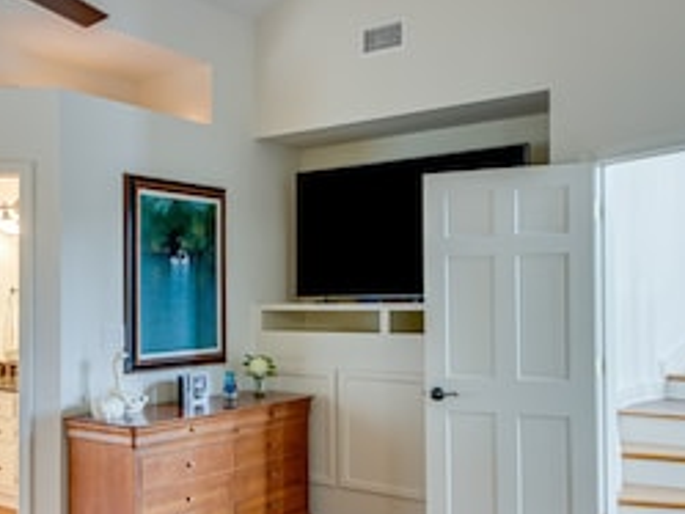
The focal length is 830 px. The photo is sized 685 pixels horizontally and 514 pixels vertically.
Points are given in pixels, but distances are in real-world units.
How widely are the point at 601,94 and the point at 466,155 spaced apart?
2.85 feet

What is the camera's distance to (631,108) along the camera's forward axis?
419 cm

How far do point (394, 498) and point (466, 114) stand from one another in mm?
2180

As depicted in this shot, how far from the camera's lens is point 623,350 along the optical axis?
5.71 m

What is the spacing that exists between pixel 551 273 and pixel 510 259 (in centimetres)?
20

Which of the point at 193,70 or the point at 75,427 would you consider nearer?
the point at 75,427

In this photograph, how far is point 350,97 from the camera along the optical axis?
4.97m

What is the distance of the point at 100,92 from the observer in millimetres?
4887

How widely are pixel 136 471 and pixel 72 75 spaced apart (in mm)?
2384

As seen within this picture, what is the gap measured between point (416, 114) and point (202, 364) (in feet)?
6.04

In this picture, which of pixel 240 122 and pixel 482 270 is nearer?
pixel 482 270

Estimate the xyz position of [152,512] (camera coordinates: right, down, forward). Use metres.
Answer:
(-0.89, 1.20, 3.75)

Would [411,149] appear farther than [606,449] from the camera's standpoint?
Yes

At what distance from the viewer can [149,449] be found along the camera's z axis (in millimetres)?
3753

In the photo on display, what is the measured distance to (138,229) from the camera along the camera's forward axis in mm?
4321

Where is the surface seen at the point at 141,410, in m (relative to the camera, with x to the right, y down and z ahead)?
(-1.00, 0.77, 4.00)

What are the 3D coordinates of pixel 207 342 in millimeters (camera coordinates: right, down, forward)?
(-799, 500, 4795)

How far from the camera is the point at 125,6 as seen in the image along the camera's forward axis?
4.38m

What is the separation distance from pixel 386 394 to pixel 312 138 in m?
1.67

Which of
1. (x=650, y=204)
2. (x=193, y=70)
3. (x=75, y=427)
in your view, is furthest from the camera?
(x=650, y=204)

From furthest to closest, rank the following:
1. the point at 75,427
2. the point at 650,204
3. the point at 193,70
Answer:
the point at 650,204 > the point at 193,70 > the point at 75,427

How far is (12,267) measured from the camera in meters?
5.95

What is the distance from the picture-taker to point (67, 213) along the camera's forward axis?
12.9 feet
